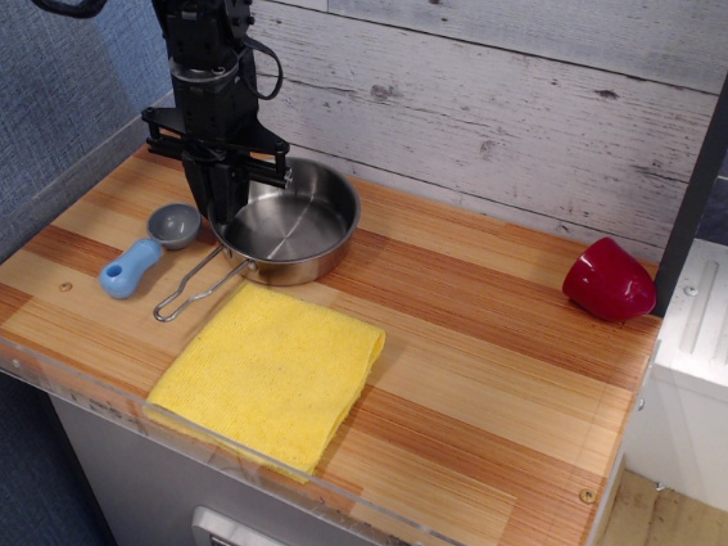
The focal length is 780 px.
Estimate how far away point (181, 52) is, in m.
0.44
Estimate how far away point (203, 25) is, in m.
0.42
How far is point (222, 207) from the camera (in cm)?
51.4
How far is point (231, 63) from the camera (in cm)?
45.5
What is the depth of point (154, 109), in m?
0.50
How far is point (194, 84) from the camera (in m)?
0.44
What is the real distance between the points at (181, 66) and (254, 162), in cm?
7.6
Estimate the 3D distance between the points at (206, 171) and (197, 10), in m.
0.11
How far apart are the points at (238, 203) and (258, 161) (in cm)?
4.5
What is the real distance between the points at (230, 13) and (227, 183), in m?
0.11
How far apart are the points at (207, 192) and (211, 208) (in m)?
0.02
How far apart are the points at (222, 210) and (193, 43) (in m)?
0.12
